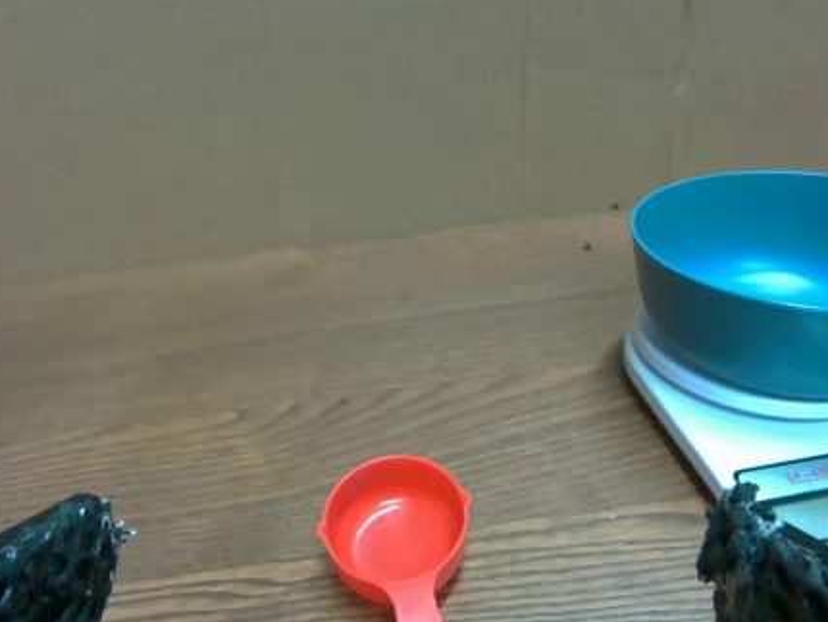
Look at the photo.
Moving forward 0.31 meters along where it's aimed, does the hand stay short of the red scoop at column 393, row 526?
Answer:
no
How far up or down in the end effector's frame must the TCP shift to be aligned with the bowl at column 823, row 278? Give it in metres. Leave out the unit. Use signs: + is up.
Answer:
-0.076
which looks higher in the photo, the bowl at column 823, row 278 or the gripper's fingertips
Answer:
the bowl at column 823, row 278
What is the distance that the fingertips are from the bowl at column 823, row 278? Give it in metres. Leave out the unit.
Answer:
0.375
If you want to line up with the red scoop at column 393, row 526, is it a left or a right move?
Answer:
left
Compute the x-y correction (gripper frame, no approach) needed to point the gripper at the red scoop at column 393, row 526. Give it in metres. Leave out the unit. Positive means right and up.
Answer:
[-0.012, -0.150]
